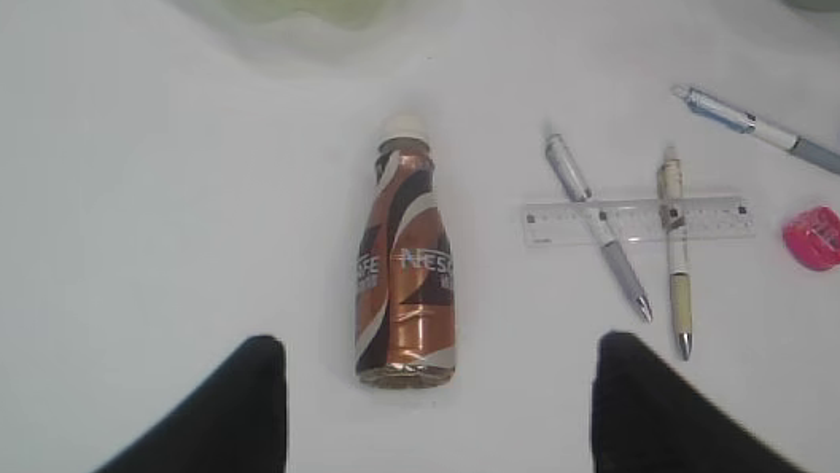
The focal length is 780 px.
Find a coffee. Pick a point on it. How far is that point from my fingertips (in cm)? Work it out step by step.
Where the fingertips would meet: pixel (440, 390), depth ~ 12.0 cm
Coffee: pixel (406, 266), depth ~ 43.7 cm
Ahead = object depth - fingertip depth = 43.7 - 12.0 = 31.7 cm
Right of the fingertips ~ -1.3 cm
Down from the fingertips ~ 1.4 cm
Total distance = sqrt(ahead**2 + right**2 + down**2) = sqrt(31.7**2 + (-1.3)**2 + 1.4**2) = 31.8 cm
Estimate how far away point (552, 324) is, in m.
0.494
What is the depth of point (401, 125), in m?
0.490
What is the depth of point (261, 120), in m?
0.518
